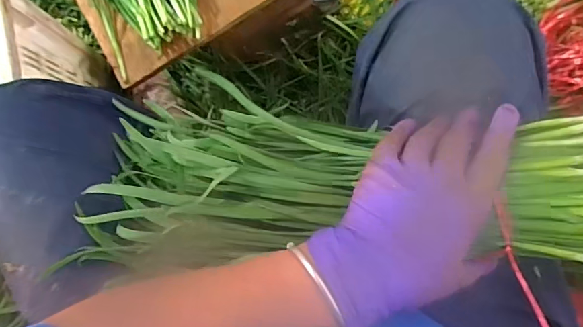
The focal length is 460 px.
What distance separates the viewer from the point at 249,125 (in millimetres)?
410

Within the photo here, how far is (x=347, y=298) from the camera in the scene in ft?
0.908

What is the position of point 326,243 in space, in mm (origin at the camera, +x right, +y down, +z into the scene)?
(23, 51, 292)

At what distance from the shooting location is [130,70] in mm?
638

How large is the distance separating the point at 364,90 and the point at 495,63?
13.9 cm

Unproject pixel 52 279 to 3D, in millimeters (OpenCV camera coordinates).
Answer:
(-202, 99, 400)

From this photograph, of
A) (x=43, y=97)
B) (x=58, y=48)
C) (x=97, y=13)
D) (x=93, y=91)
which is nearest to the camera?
(x=43, y=97)

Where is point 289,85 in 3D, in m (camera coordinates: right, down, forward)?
(-0.003, -0.139, 0.821)

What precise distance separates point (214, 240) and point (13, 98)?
25.0 cm

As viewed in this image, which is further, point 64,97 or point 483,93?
point 64,97

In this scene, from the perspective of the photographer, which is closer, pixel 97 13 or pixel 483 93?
pixel 483 93

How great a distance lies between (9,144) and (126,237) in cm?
14.0

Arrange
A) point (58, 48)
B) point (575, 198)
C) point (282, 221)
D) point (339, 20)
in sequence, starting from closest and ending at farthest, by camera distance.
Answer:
point (575, 198)
point (282, 221)
point (58, 48)
point (339, 20)

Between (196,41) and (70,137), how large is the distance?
0.728ft

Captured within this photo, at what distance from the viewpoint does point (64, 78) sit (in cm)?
71.7

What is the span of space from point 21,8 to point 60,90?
25.2cm

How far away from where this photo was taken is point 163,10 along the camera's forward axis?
1.963 ft

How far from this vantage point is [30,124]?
1.486ft

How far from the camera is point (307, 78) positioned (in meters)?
0.830

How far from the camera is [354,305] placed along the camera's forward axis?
0.906ft

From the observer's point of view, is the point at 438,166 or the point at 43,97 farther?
the point at 43,97

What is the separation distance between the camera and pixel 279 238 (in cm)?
36.3

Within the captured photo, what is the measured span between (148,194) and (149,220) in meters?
0.044
